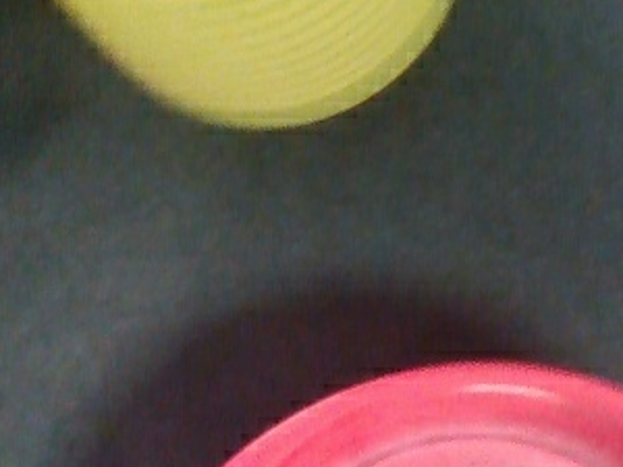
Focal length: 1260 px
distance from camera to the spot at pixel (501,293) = 23.4 cm
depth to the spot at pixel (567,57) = 23.3 cm
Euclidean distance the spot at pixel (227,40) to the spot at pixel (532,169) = 7.6 cm
